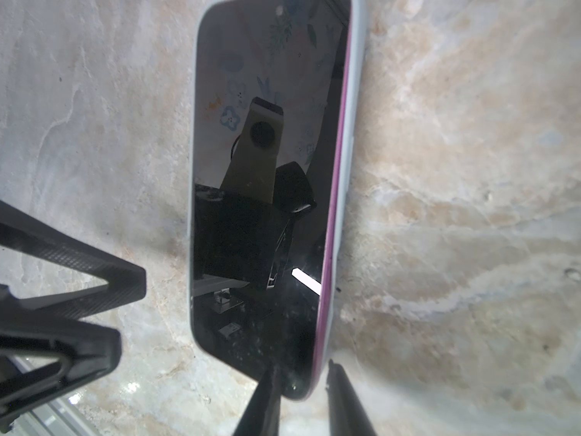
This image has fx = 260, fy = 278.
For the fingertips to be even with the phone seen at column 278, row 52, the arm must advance 5.8 cm.
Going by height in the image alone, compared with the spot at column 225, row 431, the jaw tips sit higher.
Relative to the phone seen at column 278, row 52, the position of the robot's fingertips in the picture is lower.
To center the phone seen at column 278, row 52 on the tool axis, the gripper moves 0.8 cm to the left and 10.1 cm up.
